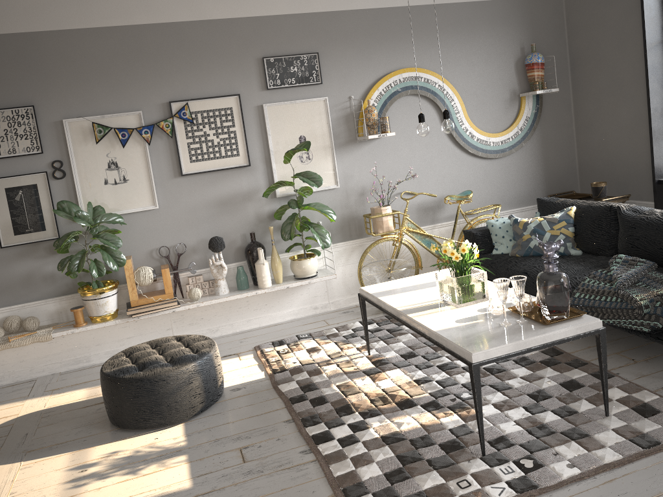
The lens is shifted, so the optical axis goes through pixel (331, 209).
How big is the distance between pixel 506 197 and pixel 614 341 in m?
2.21

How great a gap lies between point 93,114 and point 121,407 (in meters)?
2.31

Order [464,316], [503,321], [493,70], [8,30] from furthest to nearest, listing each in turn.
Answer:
[493,70]
[8,30]
[464,316]
[503,321]

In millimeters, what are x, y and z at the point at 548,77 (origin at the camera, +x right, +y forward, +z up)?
(2159, 5711, 1317)

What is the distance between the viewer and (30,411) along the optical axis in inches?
151

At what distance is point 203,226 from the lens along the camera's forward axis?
4.80 meters

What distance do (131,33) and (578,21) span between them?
163 inches

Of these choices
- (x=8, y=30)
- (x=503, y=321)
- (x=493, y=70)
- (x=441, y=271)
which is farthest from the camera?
(x=493, y=70)

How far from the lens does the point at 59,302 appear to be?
4.51 m

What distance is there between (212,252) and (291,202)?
81 centimetres

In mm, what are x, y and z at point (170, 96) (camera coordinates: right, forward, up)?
(-1303, 4641, 913)

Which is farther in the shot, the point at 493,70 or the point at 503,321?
the point at 493,70

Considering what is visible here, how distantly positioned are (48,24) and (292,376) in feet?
10.5

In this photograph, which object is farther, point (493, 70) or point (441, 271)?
point (493, 70)

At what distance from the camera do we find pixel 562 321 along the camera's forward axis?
277 cm

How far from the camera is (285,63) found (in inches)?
192

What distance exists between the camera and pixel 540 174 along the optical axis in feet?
18.9

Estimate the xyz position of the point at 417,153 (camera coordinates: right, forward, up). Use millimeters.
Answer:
(806, 5344, 526)

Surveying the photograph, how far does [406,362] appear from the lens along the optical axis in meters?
3.75

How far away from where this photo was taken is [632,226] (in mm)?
3883

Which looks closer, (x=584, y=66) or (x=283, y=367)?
(x=283, y=367)

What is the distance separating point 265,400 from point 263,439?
0.48 metres

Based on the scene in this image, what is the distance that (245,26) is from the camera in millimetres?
4781
